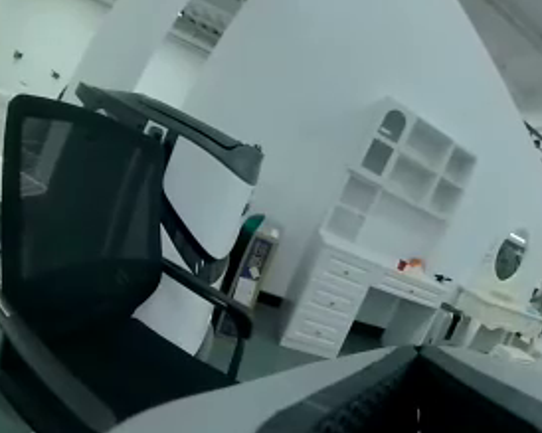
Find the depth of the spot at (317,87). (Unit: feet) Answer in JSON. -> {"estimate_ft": 7.2}
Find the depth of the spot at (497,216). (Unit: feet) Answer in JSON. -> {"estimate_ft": 7.4}
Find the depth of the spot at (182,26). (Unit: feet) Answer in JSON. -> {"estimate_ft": 14.3}
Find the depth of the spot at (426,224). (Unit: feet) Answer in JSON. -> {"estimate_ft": 7.2}
